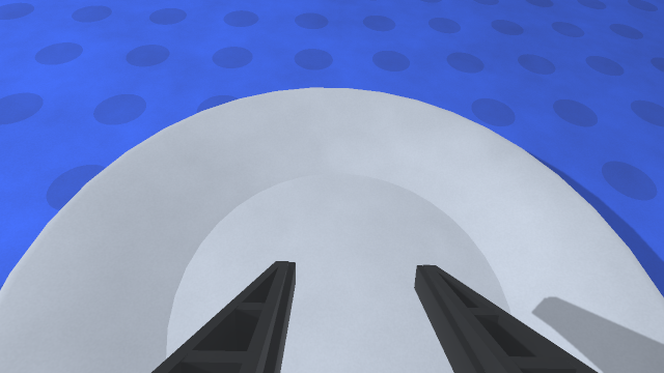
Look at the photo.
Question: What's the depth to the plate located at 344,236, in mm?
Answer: 143 millimetres.

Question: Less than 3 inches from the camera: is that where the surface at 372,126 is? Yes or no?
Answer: No.

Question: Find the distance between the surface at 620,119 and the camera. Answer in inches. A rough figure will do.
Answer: 8 inches.

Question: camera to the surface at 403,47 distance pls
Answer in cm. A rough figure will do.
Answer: 25 centimetres.

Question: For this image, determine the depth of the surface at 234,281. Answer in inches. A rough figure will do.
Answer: 5 inches.

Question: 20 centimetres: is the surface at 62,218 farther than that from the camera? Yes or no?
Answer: No.

